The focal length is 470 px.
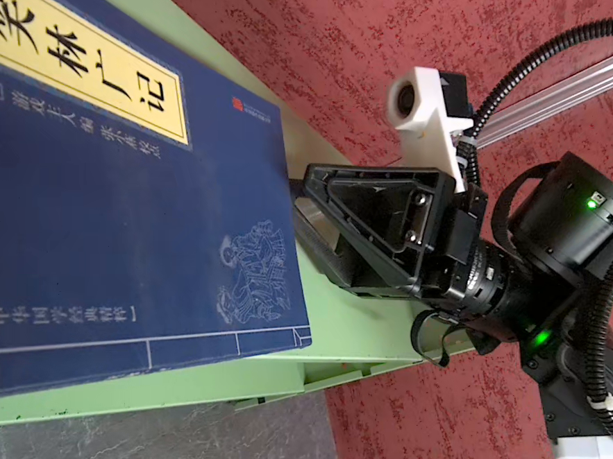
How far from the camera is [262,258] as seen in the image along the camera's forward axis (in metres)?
0.23

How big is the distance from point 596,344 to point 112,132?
290mm

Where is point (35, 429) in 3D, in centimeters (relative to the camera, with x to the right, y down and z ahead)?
(-23.6, 16.4, 38.8)

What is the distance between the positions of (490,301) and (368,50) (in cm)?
40.3

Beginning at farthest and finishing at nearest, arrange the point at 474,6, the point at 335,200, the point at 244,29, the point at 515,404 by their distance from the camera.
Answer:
1. the point at 515,404
2. the point at 474,6
3. the point at 244,29
4. the point at 335,200

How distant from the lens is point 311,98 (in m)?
0.69

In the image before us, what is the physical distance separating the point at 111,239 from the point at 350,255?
0.19m

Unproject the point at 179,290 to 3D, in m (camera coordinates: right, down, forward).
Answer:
(-0.047, 0.022, 0.172)

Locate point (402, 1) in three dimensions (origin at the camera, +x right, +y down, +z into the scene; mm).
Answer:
(108, -236, 564)

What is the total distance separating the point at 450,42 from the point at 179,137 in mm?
542

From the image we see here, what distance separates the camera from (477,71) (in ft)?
2.37

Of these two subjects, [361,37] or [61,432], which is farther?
[361,37]

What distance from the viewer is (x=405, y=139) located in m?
0.34

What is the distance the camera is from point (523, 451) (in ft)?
2.45

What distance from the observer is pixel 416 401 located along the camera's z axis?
0.85 m

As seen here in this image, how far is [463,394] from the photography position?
80.9cm

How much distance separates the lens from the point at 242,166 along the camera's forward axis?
23.6cm

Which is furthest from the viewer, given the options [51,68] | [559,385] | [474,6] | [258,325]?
[474,6]

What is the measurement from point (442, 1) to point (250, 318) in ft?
1.64

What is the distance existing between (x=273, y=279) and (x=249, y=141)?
68 mm

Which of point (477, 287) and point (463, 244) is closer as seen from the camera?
point (463, 244)

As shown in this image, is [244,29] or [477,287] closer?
[477,287]

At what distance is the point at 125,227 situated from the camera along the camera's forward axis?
159 millimetres
